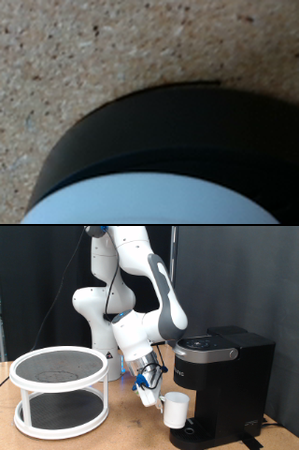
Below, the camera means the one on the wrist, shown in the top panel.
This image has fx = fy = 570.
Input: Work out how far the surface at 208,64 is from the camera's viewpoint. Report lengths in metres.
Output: 0.164 metres.
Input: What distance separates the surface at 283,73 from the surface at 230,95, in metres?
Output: 0.016 metres.
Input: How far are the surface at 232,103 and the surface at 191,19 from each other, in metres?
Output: 0.026 metres.
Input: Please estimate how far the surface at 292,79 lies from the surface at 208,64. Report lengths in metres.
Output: 0.024 metres.
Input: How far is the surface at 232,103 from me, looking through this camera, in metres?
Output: 0.158 metres.
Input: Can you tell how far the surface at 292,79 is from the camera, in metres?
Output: 0.164 metres.
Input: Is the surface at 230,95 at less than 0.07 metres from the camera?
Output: No.
